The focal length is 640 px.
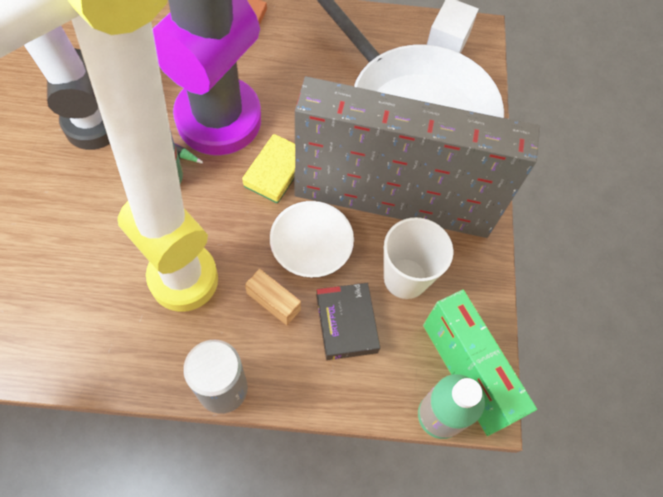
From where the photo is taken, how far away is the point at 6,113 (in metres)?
1.007

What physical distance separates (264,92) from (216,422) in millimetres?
533

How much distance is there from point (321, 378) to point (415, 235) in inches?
9.23

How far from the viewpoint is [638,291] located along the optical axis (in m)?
1.910

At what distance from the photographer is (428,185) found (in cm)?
86.4

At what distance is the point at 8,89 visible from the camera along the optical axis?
102.5 centimetres

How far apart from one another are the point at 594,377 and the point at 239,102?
134.1 cm

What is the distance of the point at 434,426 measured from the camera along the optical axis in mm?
787

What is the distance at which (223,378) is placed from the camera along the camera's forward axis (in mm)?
730

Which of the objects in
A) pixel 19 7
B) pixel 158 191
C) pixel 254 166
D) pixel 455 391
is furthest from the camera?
pixel 254 166

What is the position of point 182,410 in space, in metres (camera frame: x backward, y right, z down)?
(-0.831, -0.194, 0.212)

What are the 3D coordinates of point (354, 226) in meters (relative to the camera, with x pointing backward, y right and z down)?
(-0.956, 0.034, -0.033)

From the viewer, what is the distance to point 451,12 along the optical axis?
106.3 cm

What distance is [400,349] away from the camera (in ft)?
2.890

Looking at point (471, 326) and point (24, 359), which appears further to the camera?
point (24, 359)

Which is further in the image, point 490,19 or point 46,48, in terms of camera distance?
point 490,19

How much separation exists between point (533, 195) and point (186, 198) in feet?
4.514
